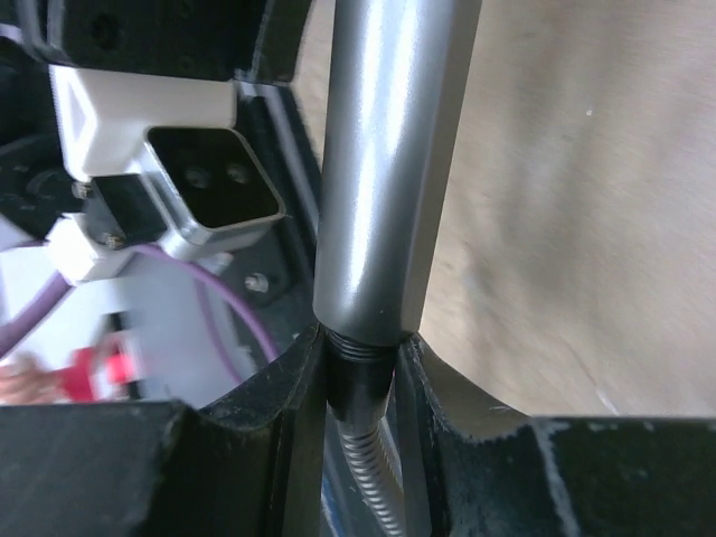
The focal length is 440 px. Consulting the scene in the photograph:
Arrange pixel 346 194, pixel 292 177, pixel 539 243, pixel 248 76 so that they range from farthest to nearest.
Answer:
1. pixel 292 177
2. pixel 539 243
3. pixel 248 76
4. pixel 346 194

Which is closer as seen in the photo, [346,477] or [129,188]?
[129,188]

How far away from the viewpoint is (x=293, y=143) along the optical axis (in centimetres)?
26.9

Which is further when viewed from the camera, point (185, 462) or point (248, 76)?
point (248, 76)

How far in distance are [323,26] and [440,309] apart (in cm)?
16.2

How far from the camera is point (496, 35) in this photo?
16.1 cm

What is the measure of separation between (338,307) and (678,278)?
0.334 ft

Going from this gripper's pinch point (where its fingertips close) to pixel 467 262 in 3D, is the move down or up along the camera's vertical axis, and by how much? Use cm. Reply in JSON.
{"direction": "up", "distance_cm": 2.3}

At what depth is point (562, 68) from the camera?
14.5 cm

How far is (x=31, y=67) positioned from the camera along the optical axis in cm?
18.7

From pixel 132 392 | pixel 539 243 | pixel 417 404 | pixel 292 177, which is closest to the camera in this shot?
pixel 417 404

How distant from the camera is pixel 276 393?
0.278ft

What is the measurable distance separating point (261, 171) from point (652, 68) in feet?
0.43

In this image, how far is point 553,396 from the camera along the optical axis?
0.546 feet

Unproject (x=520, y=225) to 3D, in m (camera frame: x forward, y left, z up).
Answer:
(0.166, -0.058, 0.019)

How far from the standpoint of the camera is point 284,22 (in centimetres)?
13.6

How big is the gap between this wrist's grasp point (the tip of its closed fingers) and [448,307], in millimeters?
62

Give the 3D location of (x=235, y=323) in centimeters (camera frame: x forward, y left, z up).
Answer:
(36.2, 10.8, -4.0)

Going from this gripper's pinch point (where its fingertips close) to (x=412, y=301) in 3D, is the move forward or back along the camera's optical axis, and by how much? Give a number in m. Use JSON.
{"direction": "back", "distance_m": 0.034}

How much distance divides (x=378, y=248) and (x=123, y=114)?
0.09 meters

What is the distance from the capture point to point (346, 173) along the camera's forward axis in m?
0.10

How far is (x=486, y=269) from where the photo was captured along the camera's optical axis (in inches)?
7.11

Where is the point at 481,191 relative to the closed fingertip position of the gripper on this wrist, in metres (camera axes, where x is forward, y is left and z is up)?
(0.027, -0.047, 0.051)

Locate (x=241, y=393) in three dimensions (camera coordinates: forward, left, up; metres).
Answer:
(0.085, 0.024, -0.023)

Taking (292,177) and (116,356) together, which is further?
(116,356)

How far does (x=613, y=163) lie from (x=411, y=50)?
87mm

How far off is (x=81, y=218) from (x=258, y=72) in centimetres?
7.4
